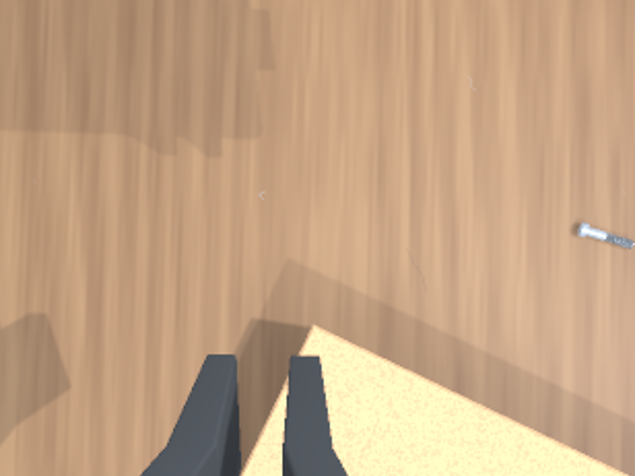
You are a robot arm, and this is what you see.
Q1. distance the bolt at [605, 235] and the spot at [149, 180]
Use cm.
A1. About 15.6 centimetres

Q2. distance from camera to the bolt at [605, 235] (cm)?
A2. About 25.7 centimetres

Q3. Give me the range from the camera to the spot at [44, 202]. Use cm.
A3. About 27.3 centimetres

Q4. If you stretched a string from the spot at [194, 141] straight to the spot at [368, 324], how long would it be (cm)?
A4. About 8.7 centimetres

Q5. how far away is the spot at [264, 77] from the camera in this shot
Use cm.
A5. About 27.6 centimetres

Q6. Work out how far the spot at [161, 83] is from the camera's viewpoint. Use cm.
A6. About 27.8 centimetres

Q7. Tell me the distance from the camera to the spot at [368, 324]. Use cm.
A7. About 26.1 centimetres

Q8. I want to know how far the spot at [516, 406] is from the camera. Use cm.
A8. About 25.4 centimetres

